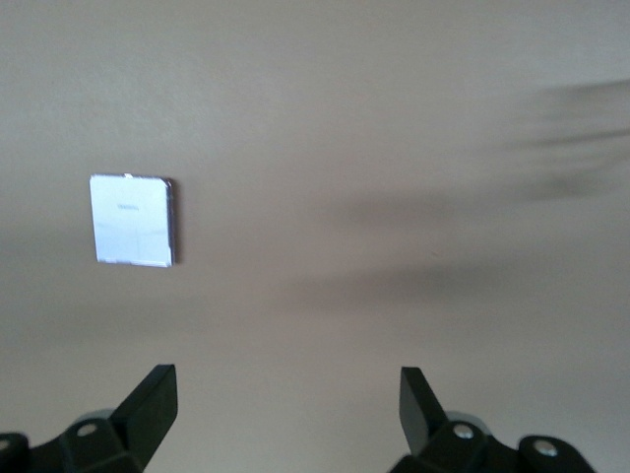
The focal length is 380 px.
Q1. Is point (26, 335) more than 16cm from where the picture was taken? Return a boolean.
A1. true

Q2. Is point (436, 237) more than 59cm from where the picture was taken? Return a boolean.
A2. false

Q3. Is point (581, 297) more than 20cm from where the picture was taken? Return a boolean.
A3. true

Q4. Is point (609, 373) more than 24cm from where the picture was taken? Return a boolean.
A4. true

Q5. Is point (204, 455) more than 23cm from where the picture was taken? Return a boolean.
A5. true

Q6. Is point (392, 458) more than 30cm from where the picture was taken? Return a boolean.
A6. true

